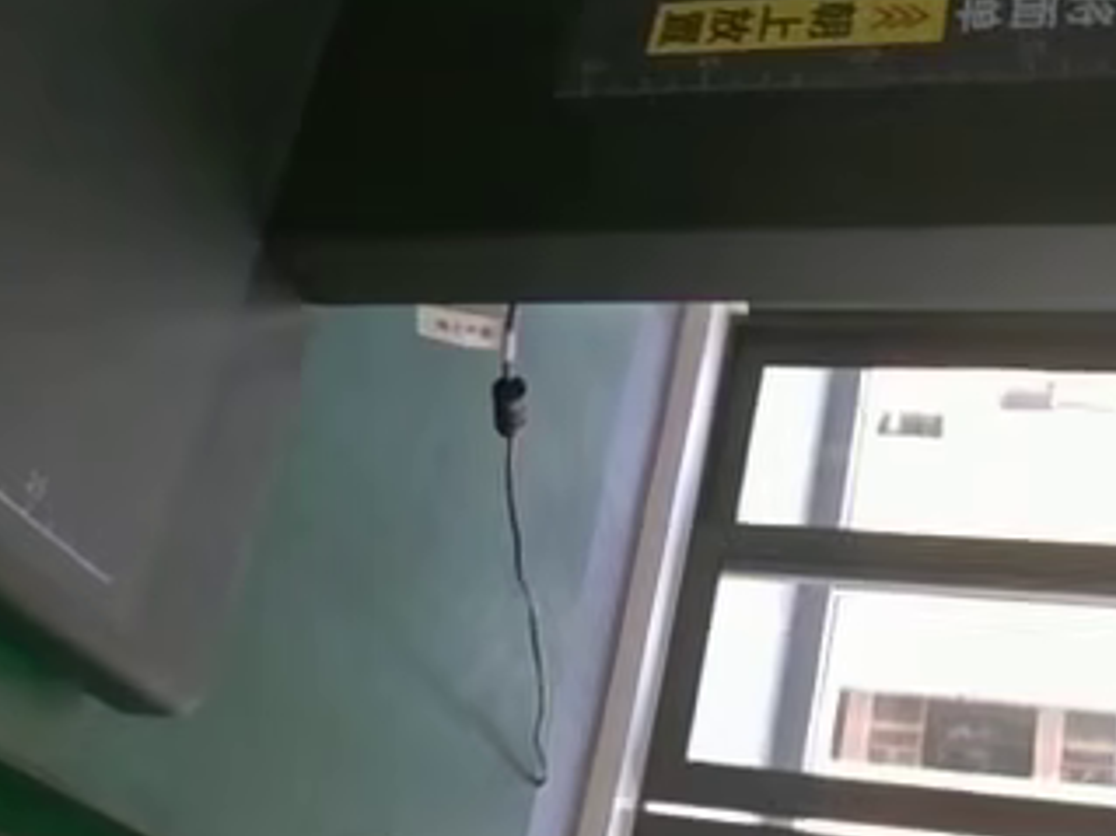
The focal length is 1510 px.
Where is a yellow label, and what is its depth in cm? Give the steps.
Location: (809, 19)
Endpoints: (651, 30), (945, 15)
Span in pixels = sqrt((945 - 651)^2 + (30 - 15)^2) = 294 px
Physical span: about 9.1 cm
Distance from the camera = focal length * physical span / span in pixels = 1510 * 9.1 / 294 = 46.7 cm
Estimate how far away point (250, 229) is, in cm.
48.3
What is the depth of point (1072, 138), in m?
0.415
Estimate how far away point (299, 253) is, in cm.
49.8
